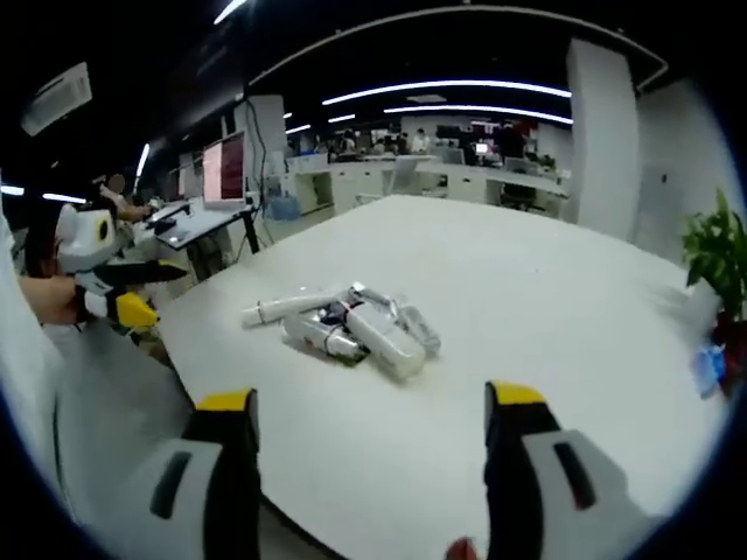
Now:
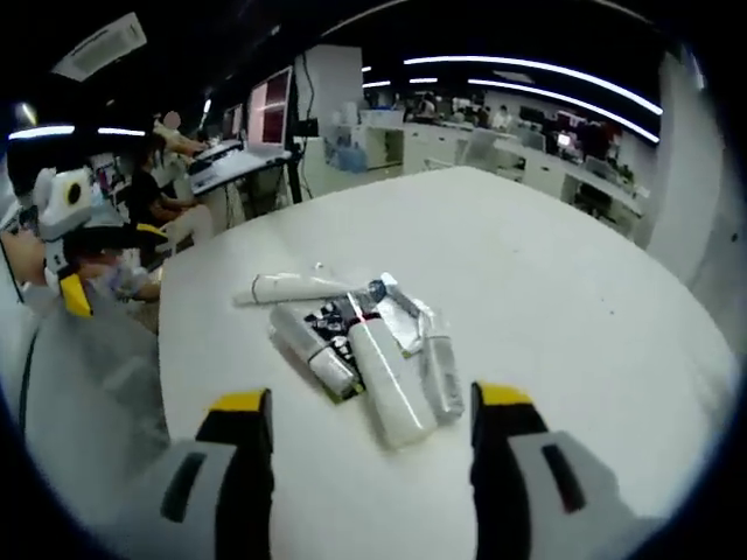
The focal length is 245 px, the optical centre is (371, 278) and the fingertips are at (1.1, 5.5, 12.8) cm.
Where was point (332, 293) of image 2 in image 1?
[323, 302]
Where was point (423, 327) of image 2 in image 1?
[394, 307]
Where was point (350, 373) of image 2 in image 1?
[356, 343]
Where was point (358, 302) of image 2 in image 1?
[346, 300]
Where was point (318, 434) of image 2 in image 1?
[345, 388]
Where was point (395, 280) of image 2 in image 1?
[364, 286]
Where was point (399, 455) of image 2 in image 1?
[407, 382]
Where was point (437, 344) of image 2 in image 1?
[407, 311]
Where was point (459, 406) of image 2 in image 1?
[435, 339]
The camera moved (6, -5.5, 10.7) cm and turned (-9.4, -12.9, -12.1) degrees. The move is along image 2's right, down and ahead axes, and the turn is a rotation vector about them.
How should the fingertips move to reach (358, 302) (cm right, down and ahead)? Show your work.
In image 1: (346, 300)
Lens distortion: small
Corrected for the turn = (346, 300) rotated by (9.4, 12.9, 12.1) degrees = (401, 260)
Shift in x = 401 − 358 = 43 px
Pixels from centre = 401 − 371 = 30 px
Depth = (focal length × move right − pixels from centre × move ahead) / shift = (245 × 6 − 30 × 10.7) / 43 = (1470 − 321) / 43 = 1149 / 43 = 26.7 cm
Right of the camera = (x − centre x) × depth / focal length = (358 − 371) × 26.7 / 245 = -1.4 cm
Down from the camera = (y − centre y) × depth / focal length = (302 − 278) × 26.7 / 245 = 2.6 cm
Offset = (right, down, depth) − fingertips = (-1.4, 2.6, 26.7) − (1.1, 5.5, 12.8) = (-2.5, -2.9, 13.9) cm
Between the fingers? no
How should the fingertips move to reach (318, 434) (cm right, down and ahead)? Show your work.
In image 1: (345, 388)
Lens distortion: too large to triangulate
Estimated depth ≈ 18.3 cm
Right of the camera ≈ -4.8 cm
Down from the camera ≈ 13.9 cm
Offset = (right, down, depth) − fingertips = (-4.8, 13.9, 18.3) − (1.1, 5.5, 12.8) = (-5.9, 8.4, 5.5) cm
Between the fingers? no
